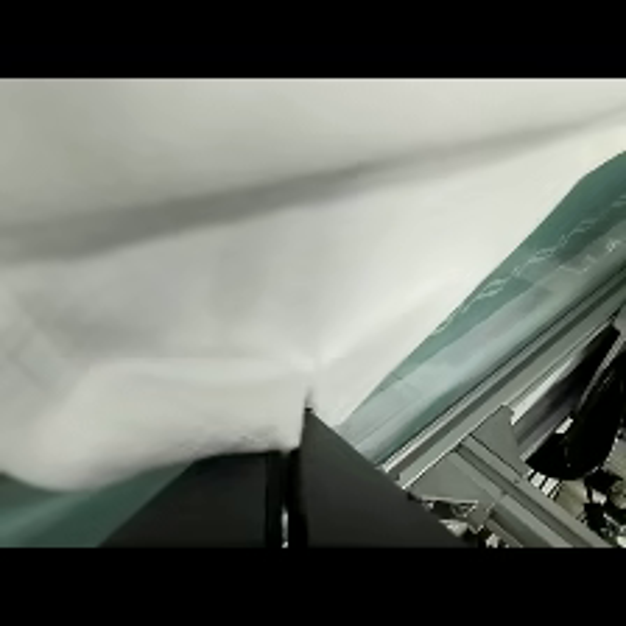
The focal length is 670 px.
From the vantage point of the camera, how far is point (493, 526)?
27.6 cm

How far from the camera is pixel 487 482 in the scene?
277mm

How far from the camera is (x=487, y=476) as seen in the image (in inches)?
10.99

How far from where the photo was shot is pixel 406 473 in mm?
273

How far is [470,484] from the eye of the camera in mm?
276

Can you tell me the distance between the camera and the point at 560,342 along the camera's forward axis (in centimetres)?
33.2

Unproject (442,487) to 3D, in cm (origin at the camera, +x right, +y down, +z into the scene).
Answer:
(6.2, 6.7, 27.4)

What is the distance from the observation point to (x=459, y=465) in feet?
0.921

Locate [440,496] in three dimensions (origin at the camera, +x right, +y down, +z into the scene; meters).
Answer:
(0.060, 0.070, 0.273)

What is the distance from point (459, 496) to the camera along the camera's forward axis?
27.3 centimetres

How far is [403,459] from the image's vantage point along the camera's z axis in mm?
276

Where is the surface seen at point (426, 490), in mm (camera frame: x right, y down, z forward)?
(55, 68, 273)

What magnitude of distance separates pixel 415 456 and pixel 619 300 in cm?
16.3
